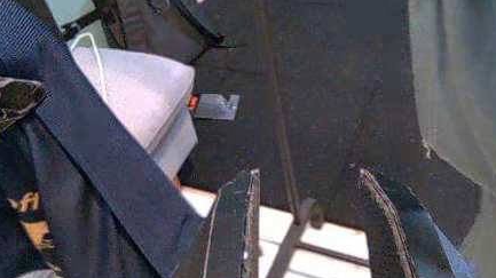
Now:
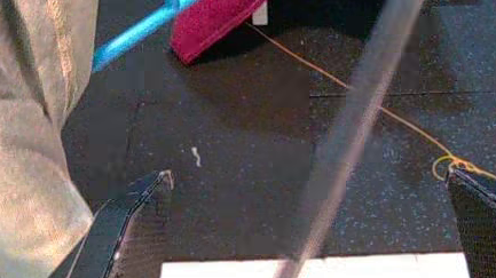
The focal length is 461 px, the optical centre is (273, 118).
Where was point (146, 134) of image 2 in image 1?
[379, 115]
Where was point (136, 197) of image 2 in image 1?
on the gripper
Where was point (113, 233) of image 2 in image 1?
on the gripper
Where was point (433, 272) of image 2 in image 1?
out of view
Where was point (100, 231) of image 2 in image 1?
on the gripper
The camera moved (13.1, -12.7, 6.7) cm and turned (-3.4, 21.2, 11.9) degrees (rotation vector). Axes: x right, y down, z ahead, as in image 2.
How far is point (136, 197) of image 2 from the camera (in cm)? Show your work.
In image 1: it moves with the camera, so can't triangulate
Depth by eye ≈ 9.1 cm
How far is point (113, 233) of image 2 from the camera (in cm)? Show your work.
In image 1: it moves with the camera, so can't triangulate
Depth by eye ≈ 7.9 cm
